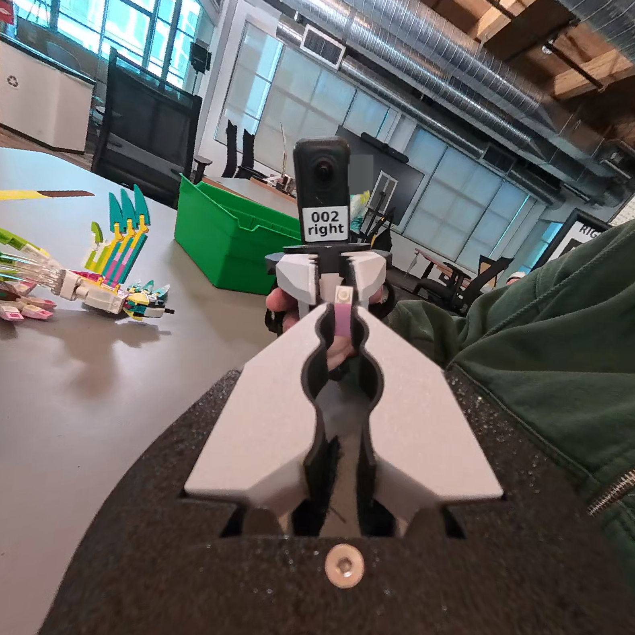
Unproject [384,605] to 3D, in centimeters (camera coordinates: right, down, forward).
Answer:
(0.9, 4.1, 4.2)

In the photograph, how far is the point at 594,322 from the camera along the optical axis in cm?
23.3

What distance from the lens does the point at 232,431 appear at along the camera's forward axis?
0.076 metres

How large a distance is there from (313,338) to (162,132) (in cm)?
230.2

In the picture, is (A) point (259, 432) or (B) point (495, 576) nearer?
(B) point (495, 576)

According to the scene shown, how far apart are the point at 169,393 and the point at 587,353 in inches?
12.56

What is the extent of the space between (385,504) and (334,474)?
187mm

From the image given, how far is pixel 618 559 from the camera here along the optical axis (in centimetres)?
14.1

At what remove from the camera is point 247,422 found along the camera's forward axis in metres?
0.078

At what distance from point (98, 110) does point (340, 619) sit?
18.449 ft

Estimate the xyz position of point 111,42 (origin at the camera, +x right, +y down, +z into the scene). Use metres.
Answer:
(-2.698, -3.602, 4.833)

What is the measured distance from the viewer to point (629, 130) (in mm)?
4020

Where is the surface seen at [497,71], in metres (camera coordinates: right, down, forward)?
(2.194, -2.946, 4.013)

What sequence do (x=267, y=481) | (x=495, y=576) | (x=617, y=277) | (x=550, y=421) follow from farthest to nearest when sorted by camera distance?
1. (x=617, y=277)
2. (x=550, y=421)
3. (x=267, y=481)
4. (x=495, y=576)

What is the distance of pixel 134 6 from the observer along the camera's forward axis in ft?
15.696

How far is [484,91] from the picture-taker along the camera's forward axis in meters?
4.249

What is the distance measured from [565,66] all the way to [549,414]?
560.4 centimetres

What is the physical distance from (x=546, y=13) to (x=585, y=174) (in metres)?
2.443

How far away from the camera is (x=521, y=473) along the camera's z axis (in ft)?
0.204

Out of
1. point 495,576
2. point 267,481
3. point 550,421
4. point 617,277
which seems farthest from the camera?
point 617,277

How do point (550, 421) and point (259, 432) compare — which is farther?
point (550, 421)

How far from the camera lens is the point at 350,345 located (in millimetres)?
269
